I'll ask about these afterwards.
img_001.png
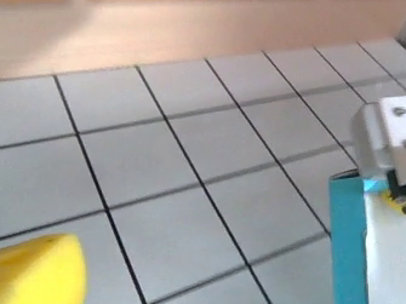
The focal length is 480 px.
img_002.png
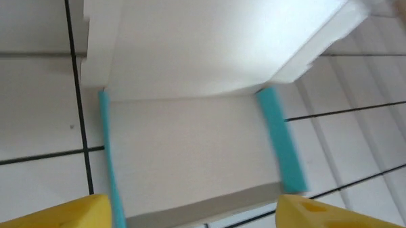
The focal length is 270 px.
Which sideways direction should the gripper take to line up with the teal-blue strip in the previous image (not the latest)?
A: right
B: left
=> A
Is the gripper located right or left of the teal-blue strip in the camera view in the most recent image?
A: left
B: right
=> B
